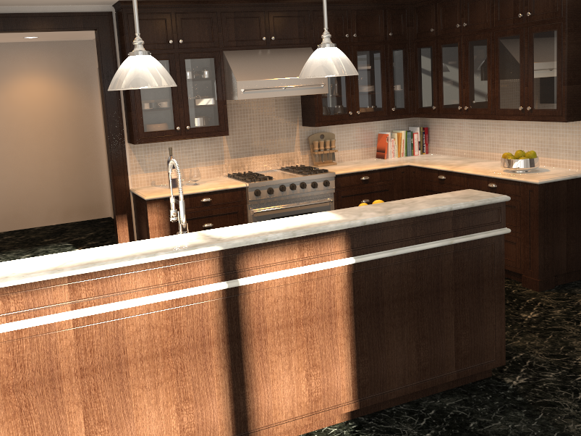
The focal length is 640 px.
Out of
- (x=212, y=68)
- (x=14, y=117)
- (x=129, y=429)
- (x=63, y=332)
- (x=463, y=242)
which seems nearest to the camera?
(x=63, y=332)

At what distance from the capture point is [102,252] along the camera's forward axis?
285cm

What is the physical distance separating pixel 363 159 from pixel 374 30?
1.39m

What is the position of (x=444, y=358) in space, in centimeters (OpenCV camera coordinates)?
(85, 77, 361)

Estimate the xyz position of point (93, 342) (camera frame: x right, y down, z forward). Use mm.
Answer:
(-842, 532, 2734)

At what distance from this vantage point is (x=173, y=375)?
292 centimetres

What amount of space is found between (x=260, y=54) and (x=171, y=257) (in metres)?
3.61

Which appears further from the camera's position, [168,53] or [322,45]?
[168,53]

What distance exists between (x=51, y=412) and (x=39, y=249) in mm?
5389

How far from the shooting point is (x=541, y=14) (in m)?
5.19

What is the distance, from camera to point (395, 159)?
22.6ft

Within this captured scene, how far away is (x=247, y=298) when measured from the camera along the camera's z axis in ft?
9.91

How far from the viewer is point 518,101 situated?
219 inches

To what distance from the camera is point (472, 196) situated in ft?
11.9

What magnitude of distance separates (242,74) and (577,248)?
3.22 meters

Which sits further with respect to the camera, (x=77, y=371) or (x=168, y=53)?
(x=168, y=53)

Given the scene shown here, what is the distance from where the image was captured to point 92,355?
2.74 meters

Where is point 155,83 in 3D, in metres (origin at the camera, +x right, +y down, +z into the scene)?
(-0.60, -0.60, 2.79)

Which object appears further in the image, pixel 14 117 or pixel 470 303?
pixel 14 117

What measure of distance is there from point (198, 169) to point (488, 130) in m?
2.88

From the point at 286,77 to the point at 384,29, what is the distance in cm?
140

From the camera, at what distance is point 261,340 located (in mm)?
3090

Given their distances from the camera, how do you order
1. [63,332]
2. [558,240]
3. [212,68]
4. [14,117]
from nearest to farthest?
[63,332]
[558,240]
[212,68]
[14,117]
